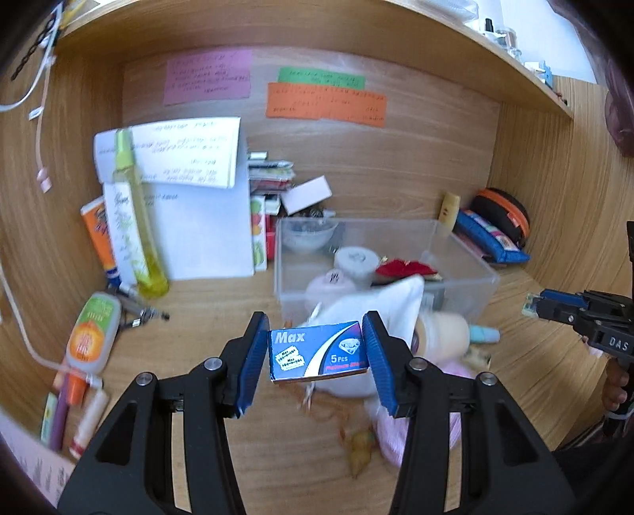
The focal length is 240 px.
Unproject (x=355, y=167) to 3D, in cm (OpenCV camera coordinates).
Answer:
(6.9, -16.1, 41.2)

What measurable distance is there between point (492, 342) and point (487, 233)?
0.790ft

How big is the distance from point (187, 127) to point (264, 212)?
0.150 m

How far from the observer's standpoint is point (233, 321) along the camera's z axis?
259 millimetres

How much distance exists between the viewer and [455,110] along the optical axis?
0.375 metres

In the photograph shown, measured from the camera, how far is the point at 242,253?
0.315 m

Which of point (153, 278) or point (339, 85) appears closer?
point (153, 278)

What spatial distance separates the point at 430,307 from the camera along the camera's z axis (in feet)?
0.776

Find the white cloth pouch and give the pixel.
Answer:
(380, 305)

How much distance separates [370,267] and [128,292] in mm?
331

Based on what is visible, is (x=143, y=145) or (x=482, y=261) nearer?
(x=143, y=145)

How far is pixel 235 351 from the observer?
0.087m

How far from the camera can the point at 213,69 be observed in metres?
0.264

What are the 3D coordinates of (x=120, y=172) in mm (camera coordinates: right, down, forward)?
(-205, -90, 182)

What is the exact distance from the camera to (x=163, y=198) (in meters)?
0.250

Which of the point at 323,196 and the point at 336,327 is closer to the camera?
the point at 336,327

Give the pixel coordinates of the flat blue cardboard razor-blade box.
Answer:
(317, 351)

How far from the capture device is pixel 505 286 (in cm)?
34.6

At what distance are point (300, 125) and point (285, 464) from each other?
1.409 ft
